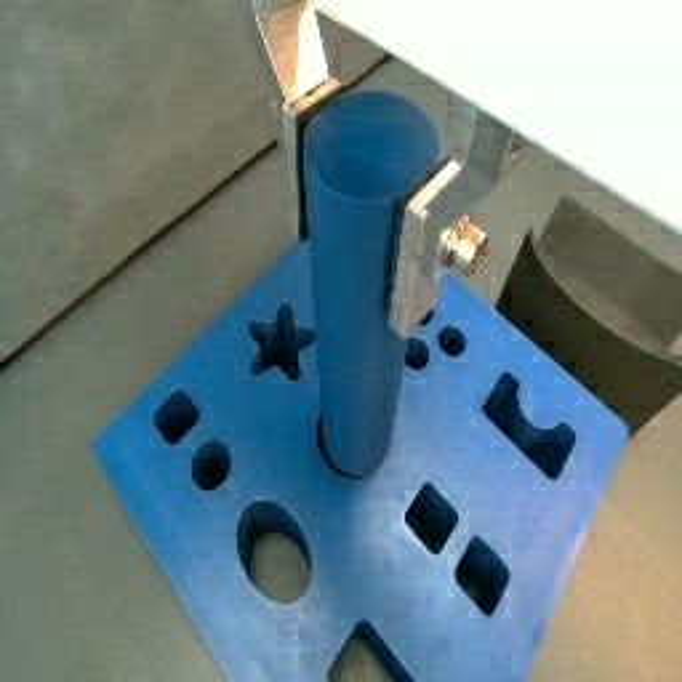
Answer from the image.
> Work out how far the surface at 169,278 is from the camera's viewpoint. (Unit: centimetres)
About 35.8 centimetres
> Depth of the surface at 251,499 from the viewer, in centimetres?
About 22.9 centimetres
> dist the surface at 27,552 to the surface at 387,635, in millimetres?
About 228 millimetres
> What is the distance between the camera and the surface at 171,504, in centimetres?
About 22.7 centimetres
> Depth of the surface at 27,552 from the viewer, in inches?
About 10.3 inches
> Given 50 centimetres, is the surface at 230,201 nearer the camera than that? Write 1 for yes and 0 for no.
1
